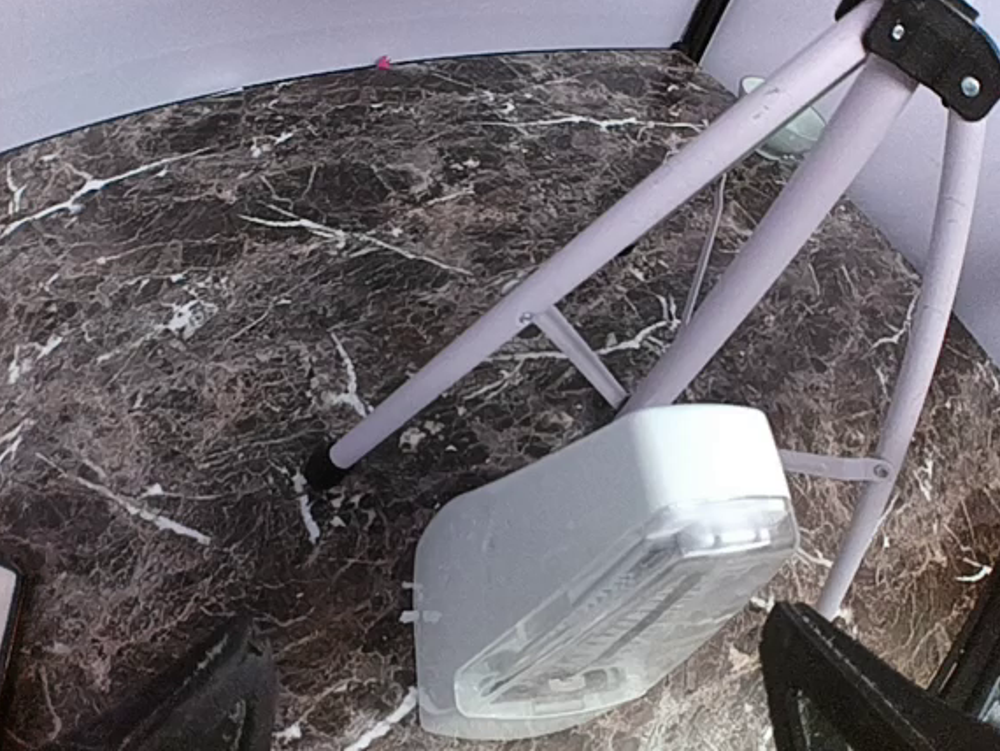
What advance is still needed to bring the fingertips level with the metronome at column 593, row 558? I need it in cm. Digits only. 3.6
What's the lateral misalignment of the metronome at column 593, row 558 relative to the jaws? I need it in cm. right: 1.7
